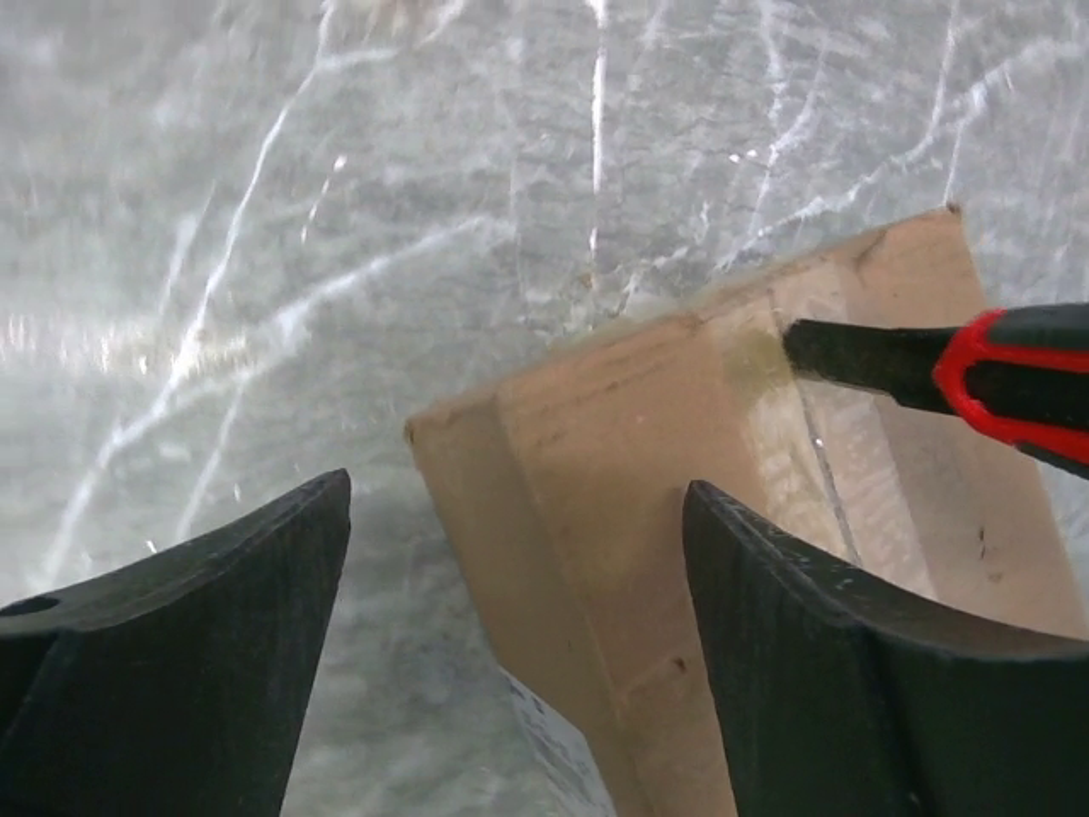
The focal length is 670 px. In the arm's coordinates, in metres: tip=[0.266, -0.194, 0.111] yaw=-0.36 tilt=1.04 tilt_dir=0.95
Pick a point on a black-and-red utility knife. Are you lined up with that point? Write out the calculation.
Black-and-red utility knife: pixel (1008, 370)
Where the gripper would land if lowered straight down: (515, 491)
Offset right in the picture: about 0.077 m
Offset up in the picture: about 0.025 m
Picture right, in the arm's axes = (cos(yaw), sin(yaw)) = (cos(-0.36), sin(-0.36)) = (0.936, -0.352)
Picture up, in the arm's axes = (-sin(yaw), cos(yaw)) = (0.352, 0.936)
Move = offset right * picture right + offset up * picture up = 0.077 * (0.936, -0.352) + 0.025 * (0.352, 0.936) = (0.081, -0.004) m
Target = tip + move = (0.266, -0.194) + (0.081, -0.004) = (0.347, -0.198) m
Length of the move = sqrt(0.081^2 + (-0.004)^2) = 0.081 m
Lined up (within 0.02 m)? 0.081 >= 0.02, so no
